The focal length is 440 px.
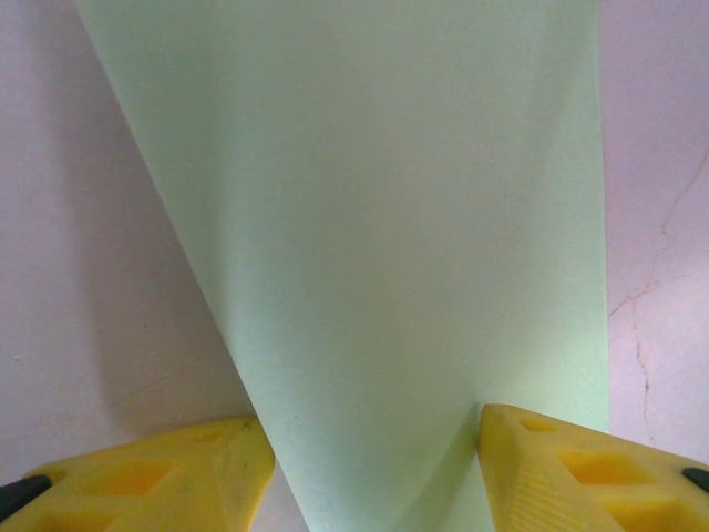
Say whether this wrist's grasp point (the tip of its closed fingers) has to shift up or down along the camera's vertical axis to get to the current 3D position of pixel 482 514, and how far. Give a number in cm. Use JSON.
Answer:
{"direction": "down", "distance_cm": 3.0}

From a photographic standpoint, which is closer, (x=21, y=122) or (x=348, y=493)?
(x=21, y=122)

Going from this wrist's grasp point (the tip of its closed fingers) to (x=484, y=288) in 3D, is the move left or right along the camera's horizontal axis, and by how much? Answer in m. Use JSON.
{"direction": "right", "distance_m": 0.027}

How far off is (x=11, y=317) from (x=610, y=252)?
0.13 metres

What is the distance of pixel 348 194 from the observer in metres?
0.08

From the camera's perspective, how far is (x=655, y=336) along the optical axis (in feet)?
0.42

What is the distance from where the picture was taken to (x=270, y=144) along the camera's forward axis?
7.2 centimetres

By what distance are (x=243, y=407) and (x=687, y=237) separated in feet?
0.41

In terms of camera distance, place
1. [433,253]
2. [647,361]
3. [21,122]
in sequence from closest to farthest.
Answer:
[21,122] → [433,253] → [647,361]

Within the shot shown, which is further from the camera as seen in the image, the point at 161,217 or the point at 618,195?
the point at 618,195

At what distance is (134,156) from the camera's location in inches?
2.69

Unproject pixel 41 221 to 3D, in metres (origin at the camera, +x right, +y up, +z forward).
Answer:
(-0.048, 0.007, 0.067)

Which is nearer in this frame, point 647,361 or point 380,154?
point 380,154

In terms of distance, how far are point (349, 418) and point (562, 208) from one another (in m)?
0.07

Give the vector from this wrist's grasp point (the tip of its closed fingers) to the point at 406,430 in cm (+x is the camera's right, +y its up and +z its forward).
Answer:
(1.0, -0.1, 0.1)

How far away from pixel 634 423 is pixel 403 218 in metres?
0.11

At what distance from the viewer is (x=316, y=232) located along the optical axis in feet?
0.26

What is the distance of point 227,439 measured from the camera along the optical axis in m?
0.08

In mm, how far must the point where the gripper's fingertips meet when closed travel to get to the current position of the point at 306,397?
16

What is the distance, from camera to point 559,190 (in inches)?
3.83

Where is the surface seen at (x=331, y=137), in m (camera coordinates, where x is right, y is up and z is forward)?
(-0.004, 0.022, 0.075)

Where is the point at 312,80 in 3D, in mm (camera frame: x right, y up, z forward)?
(-7, 30, 71)

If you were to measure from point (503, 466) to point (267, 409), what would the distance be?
0.149ft

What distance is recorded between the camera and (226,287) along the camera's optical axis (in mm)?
76

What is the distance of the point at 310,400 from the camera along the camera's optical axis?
8.6 cm

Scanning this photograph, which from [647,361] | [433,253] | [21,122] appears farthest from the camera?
[647,361]

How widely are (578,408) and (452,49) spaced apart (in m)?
0.10
